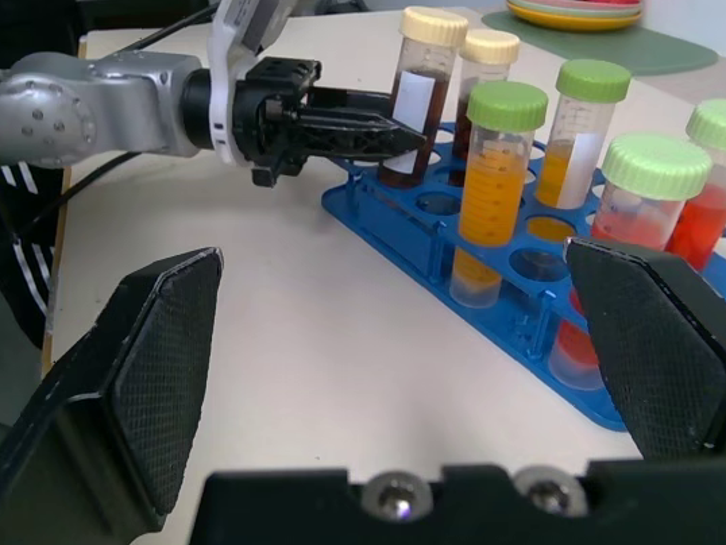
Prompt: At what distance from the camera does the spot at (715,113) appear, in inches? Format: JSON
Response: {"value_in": 8.6}

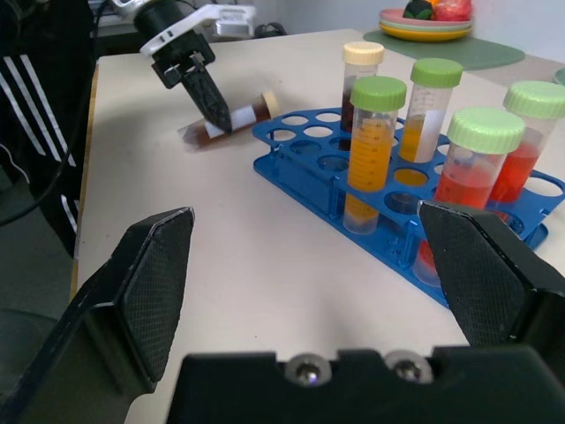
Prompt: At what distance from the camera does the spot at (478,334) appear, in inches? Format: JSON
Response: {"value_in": 2.9}

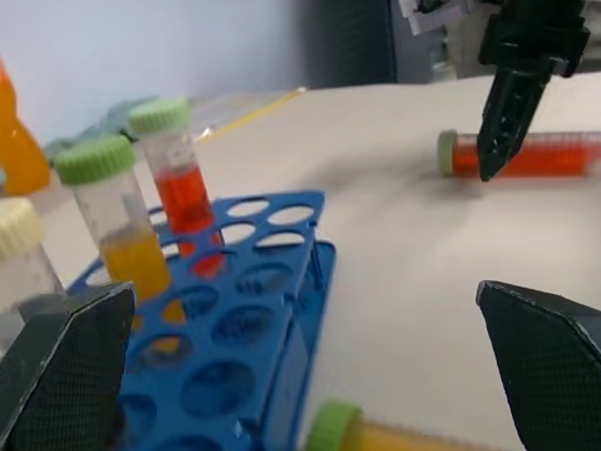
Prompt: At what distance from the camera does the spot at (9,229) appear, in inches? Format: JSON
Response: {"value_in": 5.7}

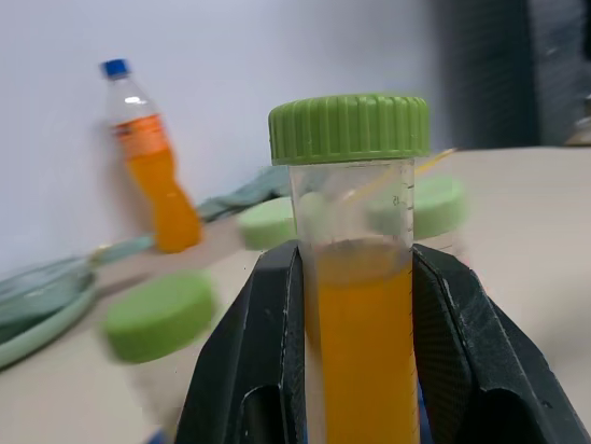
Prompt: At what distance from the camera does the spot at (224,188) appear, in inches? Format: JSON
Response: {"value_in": 28.2}

